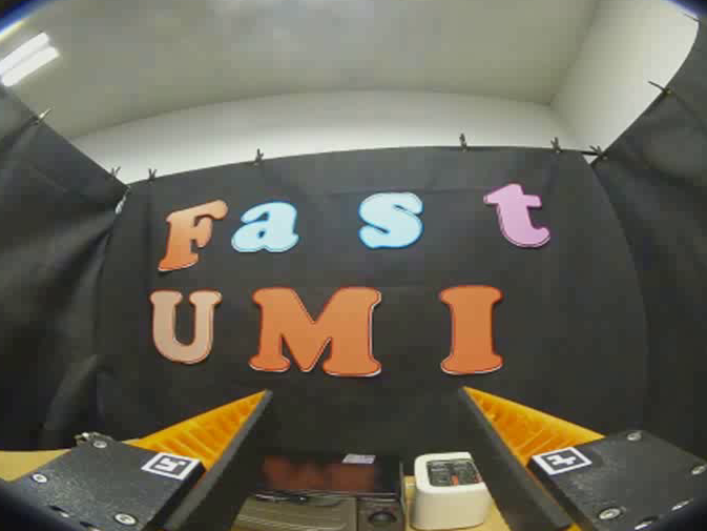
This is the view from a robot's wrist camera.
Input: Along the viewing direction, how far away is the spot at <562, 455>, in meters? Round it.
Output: 0.07
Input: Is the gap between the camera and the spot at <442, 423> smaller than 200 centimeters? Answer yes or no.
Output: yes
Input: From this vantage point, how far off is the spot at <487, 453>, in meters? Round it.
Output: 0.09
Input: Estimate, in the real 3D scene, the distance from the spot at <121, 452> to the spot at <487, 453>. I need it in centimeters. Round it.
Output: 12
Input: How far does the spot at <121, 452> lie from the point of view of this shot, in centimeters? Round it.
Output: 7
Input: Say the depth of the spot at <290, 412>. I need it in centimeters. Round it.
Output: 87
